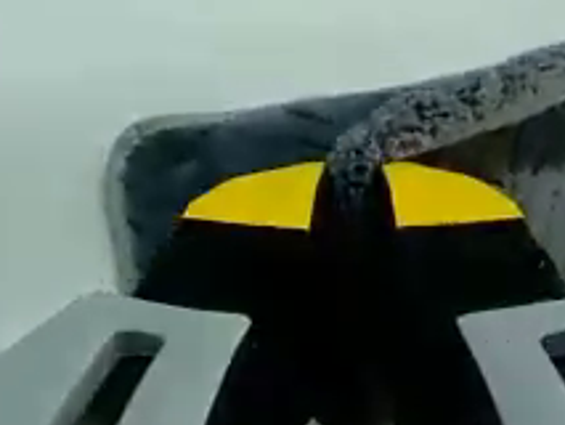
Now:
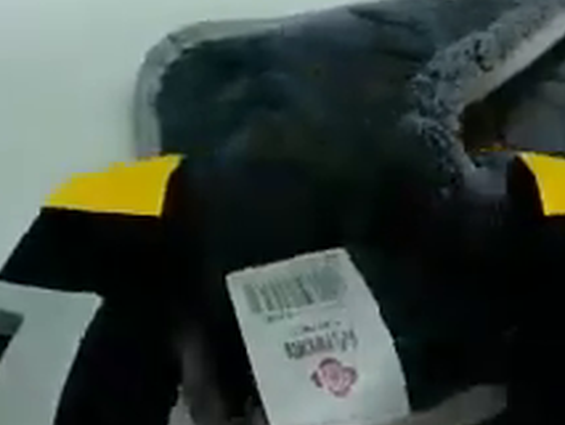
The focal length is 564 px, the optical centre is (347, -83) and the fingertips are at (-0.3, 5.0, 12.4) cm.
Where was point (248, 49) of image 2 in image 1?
[197, 137]
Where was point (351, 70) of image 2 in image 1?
[282, 157]
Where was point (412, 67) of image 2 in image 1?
[332, 148]
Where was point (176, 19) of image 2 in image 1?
[138, 111]
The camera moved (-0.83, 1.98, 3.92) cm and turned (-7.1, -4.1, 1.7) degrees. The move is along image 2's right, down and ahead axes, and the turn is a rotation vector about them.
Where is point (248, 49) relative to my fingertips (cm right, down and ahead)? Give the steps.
Match in image 1: (197, 137)
Lens distortion: too large to triangulate
Estimated depth ≈ 21.3 cm
Right of the camera ≈ -3.9 cm
Down from the camera ≈ 5.1 cm
From the fingertips = (right, down, depth) − fingertips = (-3.9, 5.1, 21.3) − (-0.3, 5.0, 12.4) = (-3.6, 0.1, 8.9) cm
If I closed now, would that point be between the fingertips? no
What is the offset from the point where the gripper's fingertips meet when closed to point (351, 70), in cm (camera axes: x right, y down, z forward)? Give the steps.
Match in image 1: (282, 157)
Lens distortion: too large to triangulate
Estimated depth ≈ 20.8 cm
Right of the camera ≈ 0.2 cm
Down from the camera ≈ 5.8 cm
From the fingertips = (right, down, depth) − fingertips = (0.2, 5.8, 20.8) − (-0.3, 5.0, 12.4) = (0.5, 0.8, 8.4) cm
If I closed now, would that point be between the fingertips? no
